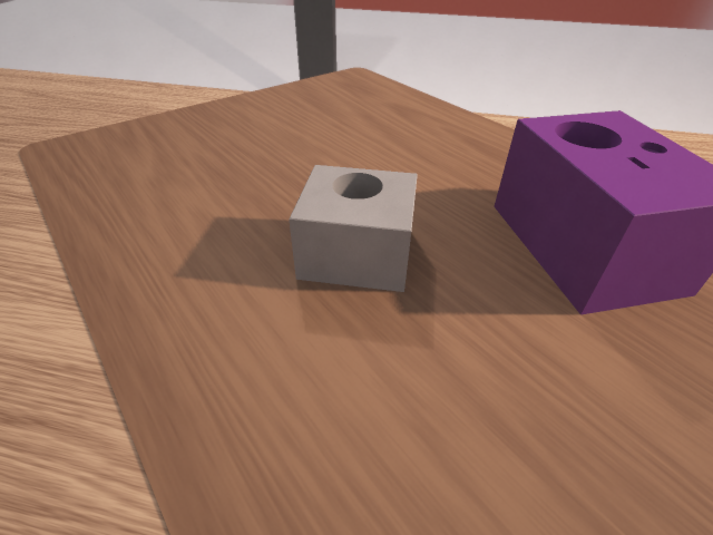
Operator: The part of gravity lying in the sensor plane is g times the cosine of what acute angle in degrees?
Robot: 42
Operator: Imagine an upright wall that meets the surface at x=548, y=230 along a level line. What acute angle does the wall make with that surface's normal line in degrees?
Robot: 90
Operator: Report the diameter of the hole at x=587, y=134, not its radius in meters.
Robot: 0.04
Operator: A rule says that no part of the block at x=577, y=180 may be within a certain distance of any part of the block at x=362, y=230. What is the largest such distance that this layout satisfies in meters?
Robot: 0.07
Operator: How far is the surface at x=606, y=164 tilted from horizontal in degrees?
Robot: 0
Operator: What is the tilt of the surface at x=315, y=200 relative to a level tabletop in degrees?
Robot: 0
